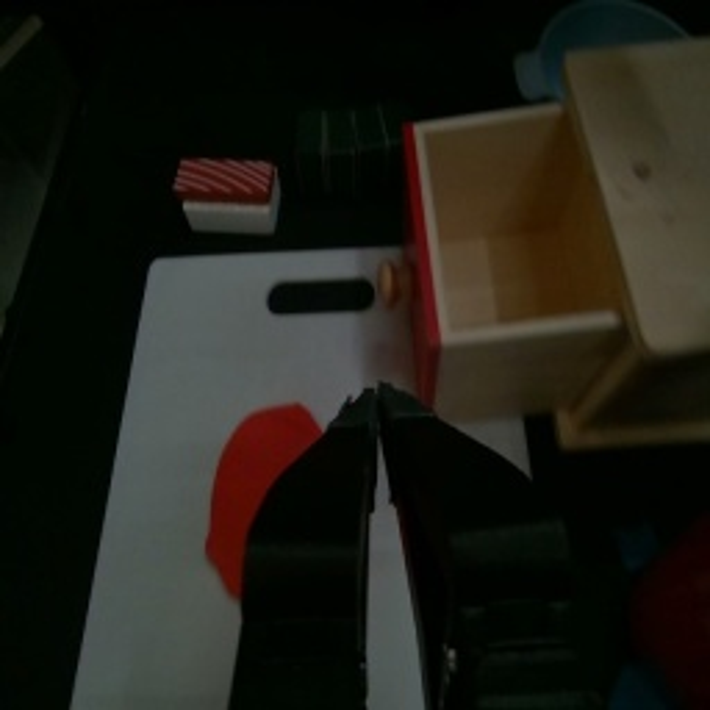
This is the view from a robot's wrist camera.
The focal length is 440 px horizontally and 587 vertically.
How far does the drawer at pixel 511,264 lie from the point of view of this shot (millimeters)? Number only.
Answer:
329
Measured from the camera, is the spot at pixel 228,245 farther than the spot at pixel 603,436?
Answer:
Yes
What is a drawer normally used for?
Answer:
A drawer is normally used for storing items.
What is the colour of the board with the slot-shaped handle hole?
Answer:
The board is white.
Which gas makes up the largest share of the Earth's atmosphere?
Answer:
Nitrogen.
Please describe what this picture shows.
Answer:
In a dimly lit scene, a dark two-fingered gripper is positioned above a pale board bearing a flat red item, with an open wooden drawer to the right and a small red and white block near the top left.
